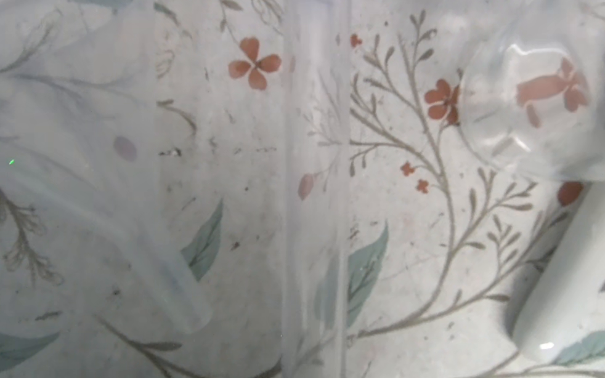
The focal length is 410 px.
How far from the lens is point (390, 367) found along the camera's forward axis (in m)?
0.12

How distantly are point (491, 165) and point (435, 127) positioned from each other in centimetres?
2.0

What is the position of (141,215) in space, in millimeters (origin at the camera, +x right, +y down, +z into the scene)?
(-45, 7, 119)

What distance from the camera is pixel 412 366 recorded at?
0.12m

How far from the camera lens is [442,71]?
0.12 m

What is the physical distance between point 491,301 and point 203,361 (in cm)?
8.6

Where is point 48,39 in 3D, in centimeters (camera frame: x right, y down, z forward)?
(-7.1, -4.0, 11.8)

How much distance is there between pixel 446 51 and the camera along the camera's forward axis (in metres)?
0.12

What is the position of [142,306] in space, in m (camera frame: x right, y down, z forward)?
(-0.045, 0.031, 0.118)

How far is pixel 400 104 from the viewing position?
4.87 inches

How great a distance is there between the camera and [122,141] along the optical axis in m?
0.12

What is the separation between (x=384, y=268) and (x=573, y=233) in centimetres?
5.4

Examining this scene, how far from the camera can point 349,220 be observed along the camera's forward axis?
12.2cm

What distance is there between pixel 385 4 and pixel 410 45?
1.4 cm

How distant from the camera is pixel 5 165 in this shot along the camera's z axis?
11.7 centimetres

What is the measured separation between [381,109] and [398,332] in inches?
2.44

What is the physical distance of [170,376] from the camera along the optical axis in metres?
0.12

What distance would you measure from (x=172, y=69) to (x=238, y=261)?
55 millimetres
